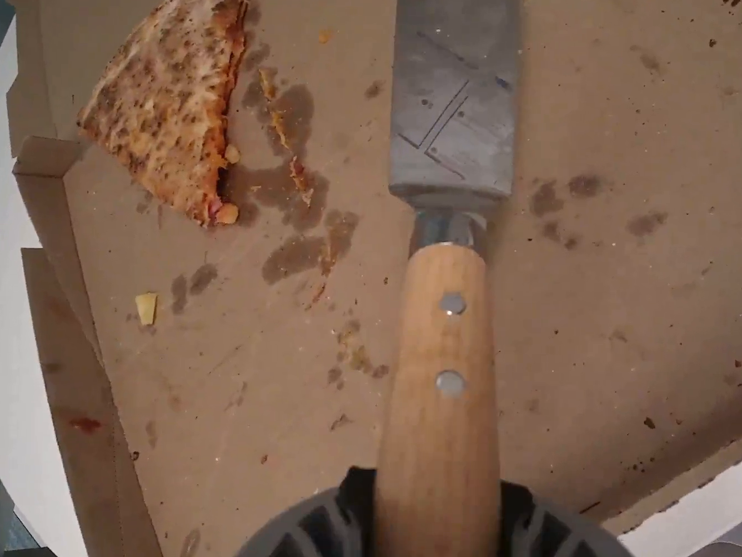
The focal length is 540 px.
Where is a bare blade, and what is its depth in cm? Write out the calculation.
Location: (454, 95)
Edges: (392, 96), (518, 102)
Apparent size = √((518 − 392)² + (102 − 96)²) = 126 px
Physical size ≈ 5.2 cm
Distance from the camera = focal length × physical size ÷ apparent size = 540 × 5.2 ÷ 126 = 22.3 cm
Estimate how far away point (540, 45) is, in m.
0.246
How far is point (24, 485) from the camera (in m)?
0.374
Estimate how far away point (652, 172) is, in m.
0.216
